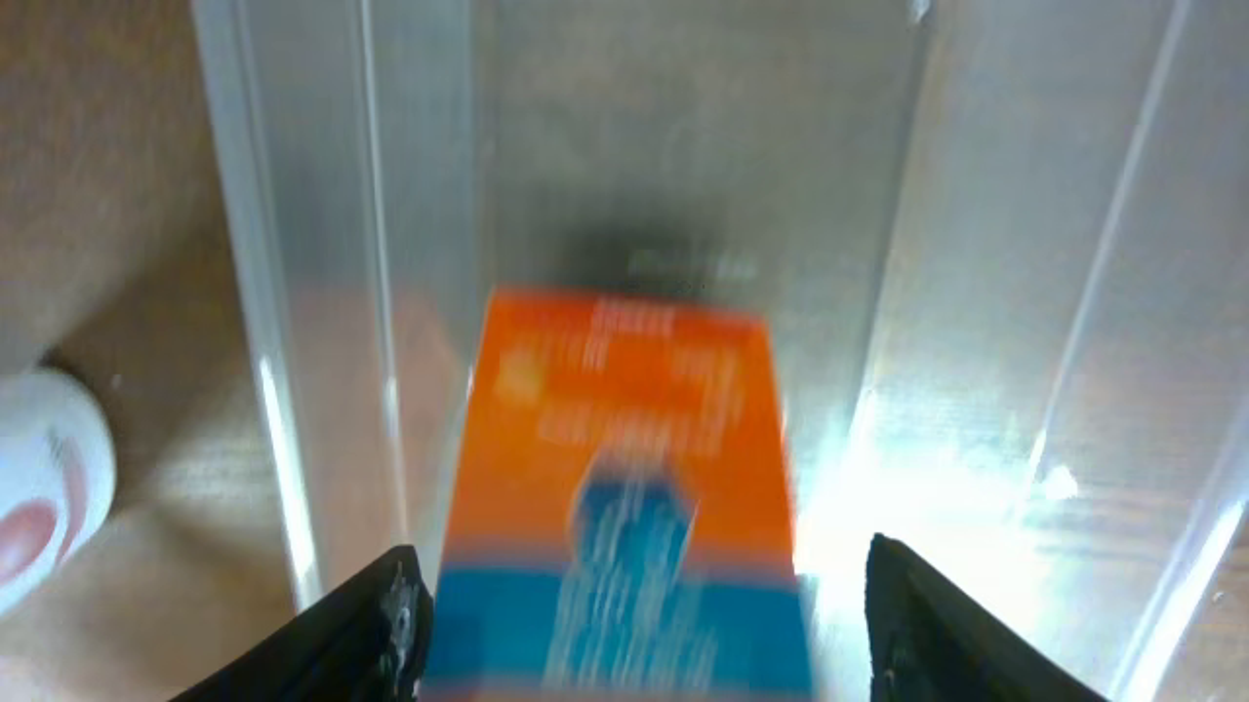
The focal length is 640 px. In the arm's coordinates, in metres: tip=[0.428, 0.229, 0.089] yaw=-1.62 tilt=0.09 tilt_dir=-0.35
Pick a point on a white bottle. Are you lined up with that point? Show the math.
White bottle: at (59, 467)
Where the gripper would land: (617, 574)
Offset right in the picture ≈ -0.151 m
Offset up in the picture ≈ -0.023 m (measured in the arm's xy plane; from this camera angle, the point appears above the landing spot)
Picture right, in the arm's axes = (cos(yaw), sin(yaw)) = (cos(-1.62), sin(-1.62)) = (-0.049, -0.999)
Picture up, in the arm's axes = (-sin(yaw), cos(yaw)) = (0.999, -0.049)
Move = offset right × picture right + offset up × picture up = -0.151 × (-0.049, -0.999) + (-0.023) × (0.999, -0.049) = (-0.016, 0.152) m
New position = tip + move = (0.428, 0.229) + (-0.016, 0.152) = (0.412, 0.381) m
Length of the move = √((-0.016)² + 0.152²) = 0.153 m
Lined up (within 0.02 m)? 0.153 ≥ 0.02, so no
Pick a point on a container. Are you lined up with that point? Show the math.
Container: at (918, 176)
Where the gripper would land: (617, 574)
Offset right in the picture ≈ 0.082 m
Offset up in the picture ≈ 0.052 m
Picture right, in the arm's axes = (cos(yaw), sin(yaw)) = (cos(-1.62), sin(-1.62)) = (-0.049, -0.999)
Picture up, in the arm's axes = (-sin(yaw), cos(yaw)) = (0.999, -0.049)
Move = offset right × picture right + offset up × picture up = 0.082 × (-0.049, -0.999) + 0.052 × (0.999, -0.049) = (0.048, -0.084) m
New position = tip + move = (0.428, 0.229) + (0.048, -0.084) = (0.476, 0.145) m
Length of the move = √(0.048² + (-0.084)²) = 0.097 m
Lined up (within 0.02 m)? 0.097 ≥ 0.02, so no
